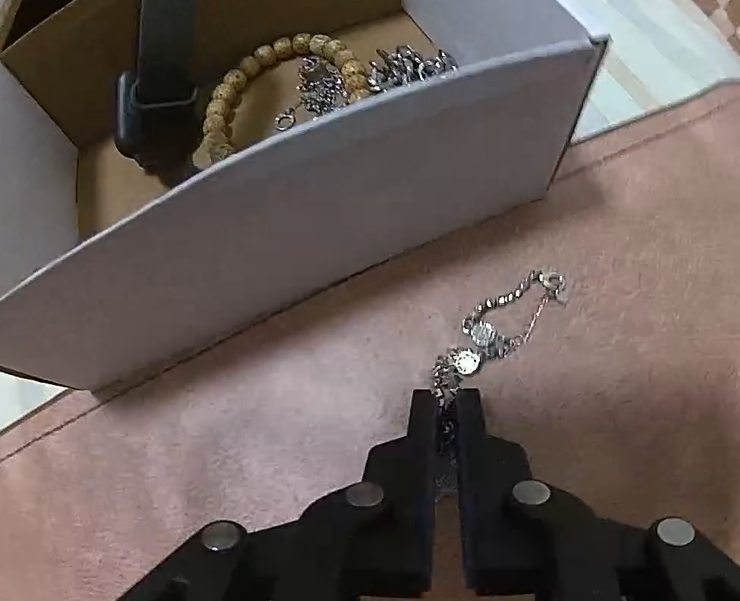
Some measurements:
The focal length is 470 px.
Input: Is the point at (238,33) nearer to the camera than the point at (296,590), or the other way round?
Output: The point at (296,590).
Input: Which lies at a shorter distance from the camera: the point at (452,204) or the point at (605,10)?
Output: The point at (452,204).
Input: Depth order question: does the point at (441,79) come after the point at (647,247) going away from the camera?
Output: No.
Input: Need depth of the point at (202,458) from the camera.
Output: 0.135 metres.
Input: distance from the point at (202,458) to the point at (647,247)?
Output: 0.163 metres.
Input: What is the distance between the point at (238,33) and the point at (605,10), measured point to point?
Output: 0.176 metres.
